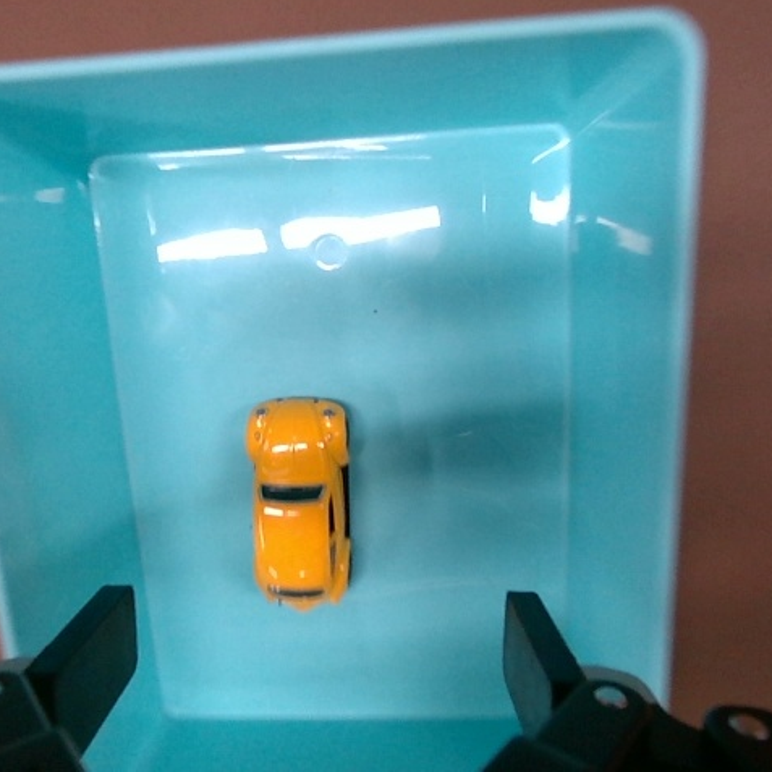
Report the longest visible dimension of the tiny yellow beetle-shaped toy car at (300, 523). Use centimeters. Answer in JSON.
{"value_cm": 9.8}
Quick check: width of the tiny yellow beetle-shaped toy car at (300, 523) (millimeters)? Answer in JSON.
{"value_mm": 45}
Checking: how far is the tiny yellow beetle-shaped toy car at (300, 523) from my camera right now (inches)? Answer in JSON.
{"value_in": 11.0}
